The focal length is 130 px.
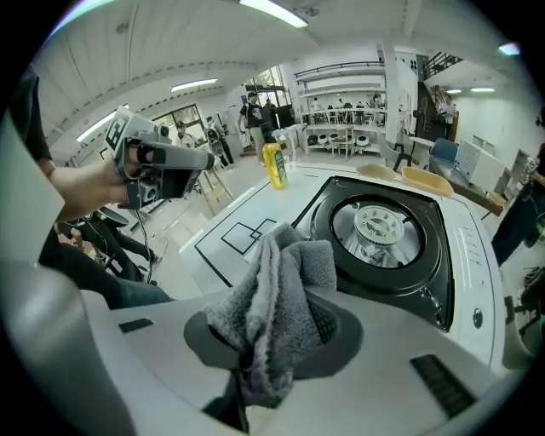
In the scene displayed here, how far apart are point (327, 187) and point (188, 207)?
3.259 meters

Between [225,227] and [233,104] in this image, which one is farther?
[233,104]

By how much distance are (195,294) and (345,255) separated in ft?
5.214

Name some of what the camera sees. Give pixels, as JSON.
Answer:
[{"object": "bunched cloth", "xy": [285, 264]}]

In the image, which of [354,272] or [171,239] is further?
[171,239]

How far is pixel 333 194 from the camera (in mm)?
214

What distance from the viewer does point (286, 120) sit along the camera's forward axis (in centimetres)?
236.9

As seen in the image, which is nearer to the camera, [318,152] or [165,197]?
[165,197]

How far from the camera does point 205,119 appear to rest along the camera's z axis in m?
3.644

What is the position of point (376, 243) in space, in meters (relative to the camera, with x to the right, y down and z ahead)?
(0.127, 0.029, 0.134)

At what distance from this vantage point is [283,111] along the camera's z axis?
2.247 m

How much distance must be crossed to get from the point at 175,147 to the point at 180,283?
177.2 centimetres

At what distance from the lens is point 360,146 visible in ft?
7.929

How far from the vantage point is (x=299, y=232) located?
175 millimetres

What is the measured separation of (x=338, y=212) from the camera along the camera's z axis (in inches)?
7.62

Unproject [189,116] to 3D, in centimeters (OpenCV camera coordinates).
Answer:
(-299.2, -367.5, 328.7)

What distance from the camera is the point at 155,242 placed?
202.6 cm

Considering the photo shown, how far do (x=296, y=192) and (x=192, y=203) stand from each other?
10.448ft
